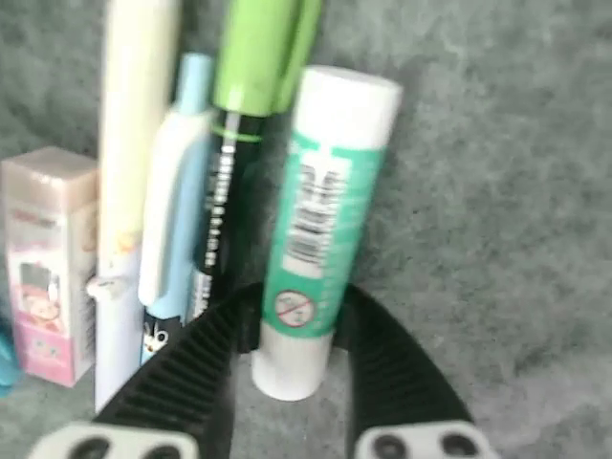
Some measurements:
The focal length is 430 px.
> Need depth of the spot at column 422, row 137 from the camera. In meters, please. Digits only.
0.101
> what is distance of the spot at column 18, row 258 to the camera
In meters, please. Digits only.
0.101
> Figure out whether the spot at column 584, row 251 or the green glue stick at column 325, row 191 is nearer the camera.
green glue stick at column 325, row 191
> Which one is less deep in the scene, the spot at column 331, row 443 or the spot at column 113, row 364?
spot at column 113, row 364
